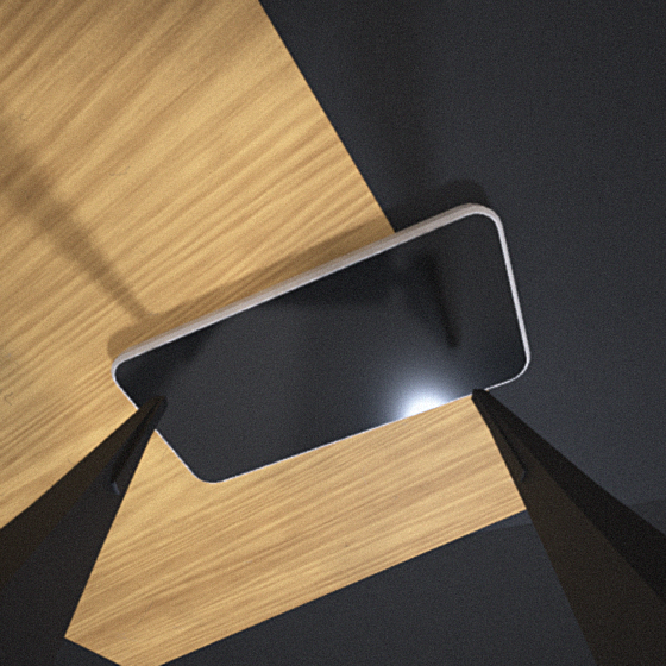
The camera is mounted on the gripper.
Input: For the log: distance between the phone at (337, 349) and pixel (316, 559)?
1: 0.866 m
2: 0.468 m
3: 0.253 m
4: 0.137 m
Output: 4: 0.137 m
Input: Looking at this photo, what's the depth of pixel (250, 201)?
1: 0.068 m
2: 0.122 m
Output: 2: 0.122 m
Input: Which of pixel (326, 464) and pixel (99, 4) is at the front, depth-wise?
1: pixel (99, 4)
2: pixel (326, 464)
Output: 1: pixel (99, 4)
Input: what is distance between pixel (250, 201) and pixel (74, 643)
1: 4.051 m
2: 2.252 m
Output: 2: 2.252 m
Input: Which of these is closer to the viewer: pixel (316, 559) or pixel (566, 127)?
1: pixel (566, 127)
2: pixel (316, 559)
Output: 1: pixel (566, 127)
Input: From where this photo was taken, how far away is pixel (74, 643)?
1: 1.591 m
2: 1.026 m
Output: 1: 1.591 m
